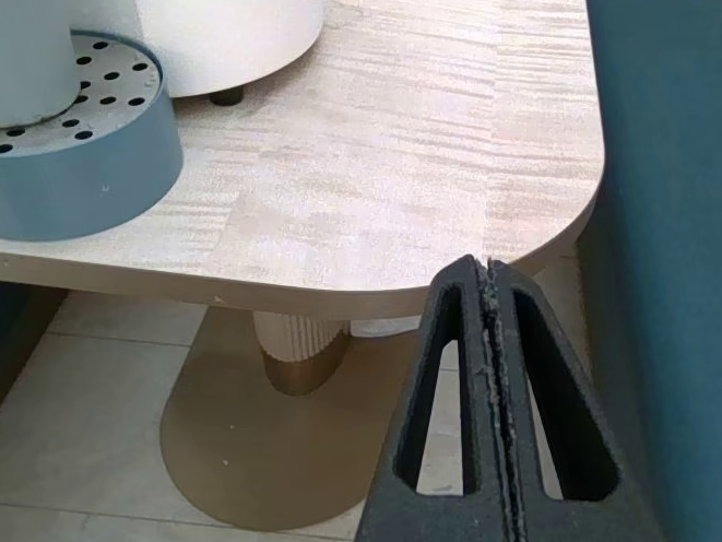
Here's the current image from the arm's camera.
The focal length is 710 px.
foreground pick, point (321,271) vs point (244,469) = point (321,271)
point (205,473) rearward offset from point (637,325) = 28.9 centimetres
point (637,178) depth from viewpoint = 94.0 centimetres
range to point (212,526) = 101.1 centimetres
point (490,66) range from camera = 49.0 centimetres
